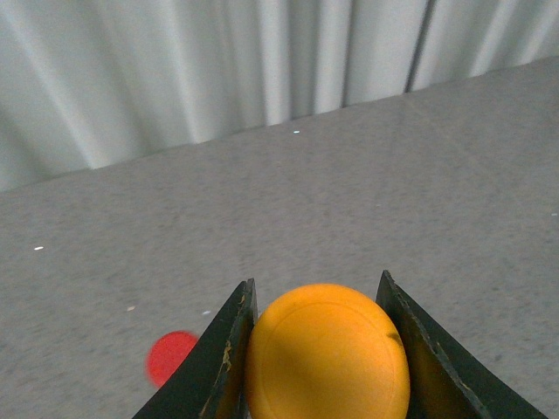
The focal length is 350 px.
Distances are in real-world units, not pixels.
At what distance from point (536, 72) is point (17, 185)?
34.70 inches

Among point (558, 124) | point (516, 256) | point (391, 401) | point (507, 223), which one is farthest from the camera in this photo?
point (558, 124)

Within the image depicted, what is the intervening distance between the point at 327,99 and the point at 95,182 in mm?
359

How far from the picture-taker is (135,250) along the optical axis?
1.272ft

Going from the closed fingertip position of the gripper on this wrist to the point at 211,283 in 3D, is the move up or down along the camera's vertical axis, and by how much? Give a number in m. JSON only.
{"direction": "down", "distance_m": 0.049}

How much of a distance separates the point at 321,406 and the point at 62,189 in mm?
496

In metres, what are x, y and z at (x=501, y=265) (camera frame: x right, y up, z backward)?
(0.230, -0.053, -0.356)

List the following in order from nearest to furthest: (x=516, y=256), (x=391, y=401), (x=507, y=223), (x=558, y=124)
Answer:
(x=391, y=401), (x=516, y=256), (x=507, y=223), (x=558, y=124)

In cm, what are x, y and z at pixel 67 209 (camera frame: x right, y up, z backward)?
(-26.7, 0.7, -43.6)

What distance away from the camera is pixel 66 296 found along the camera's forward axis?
35.1 centimetres

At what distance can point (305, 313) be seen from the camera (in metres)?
0.081

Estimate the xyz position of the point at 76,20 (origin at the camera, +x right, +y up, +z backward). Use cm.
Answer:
(-21.8, 20.9, -37.2)

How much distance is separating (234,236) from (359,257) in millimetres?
141

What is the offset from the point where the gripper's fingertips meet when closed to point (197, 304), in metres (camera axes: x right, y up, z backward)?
(-0.088, -0.066, -0.238)

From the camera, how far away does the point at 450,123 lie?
0.535m

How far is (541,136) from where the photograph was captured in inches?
19.81

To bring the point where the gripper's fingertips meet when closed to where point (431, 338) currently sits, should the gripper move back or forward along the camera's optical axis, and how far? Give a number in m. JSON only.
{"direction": "back", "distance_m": 0.027}

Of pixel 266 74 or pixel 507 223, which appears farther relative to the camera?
pixel 266 74

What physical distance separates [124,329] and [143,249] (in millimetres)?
94

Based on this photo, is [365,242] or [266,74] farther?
[266,74]

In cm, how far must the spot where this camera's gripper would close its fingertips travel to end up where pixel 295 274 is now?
26.3

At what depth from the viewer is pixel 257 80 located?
1.639ft

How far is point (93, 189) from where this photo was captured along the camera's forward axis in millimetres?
460

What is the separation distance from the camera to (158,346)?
23.8 centimetres

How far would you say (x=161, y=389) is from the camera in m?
0.062

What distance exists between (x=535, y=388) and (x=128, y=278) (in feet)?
1.247
